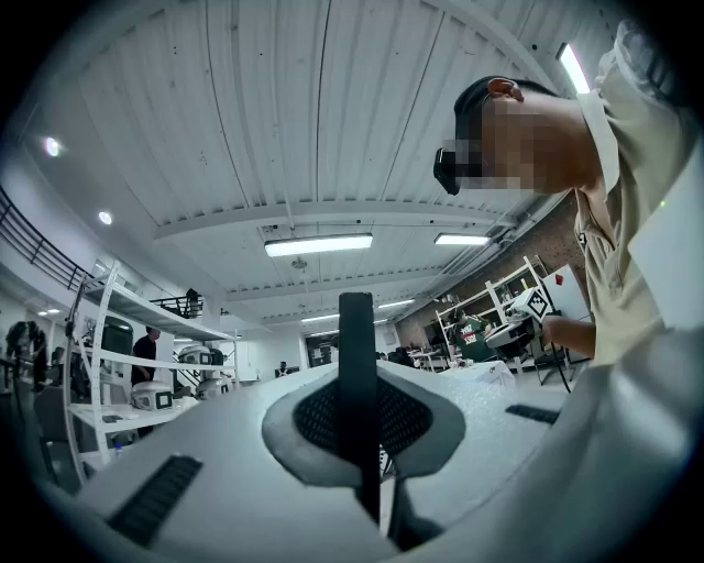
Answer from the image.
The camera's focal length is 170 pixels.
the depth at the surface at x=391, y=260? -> 3.240 metres.
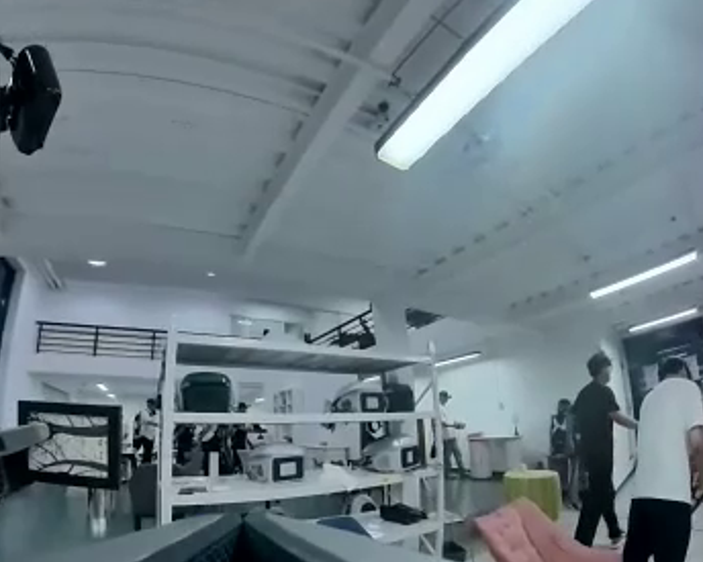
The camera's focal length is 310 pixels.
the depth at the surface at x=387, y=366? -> 2.555 metres.
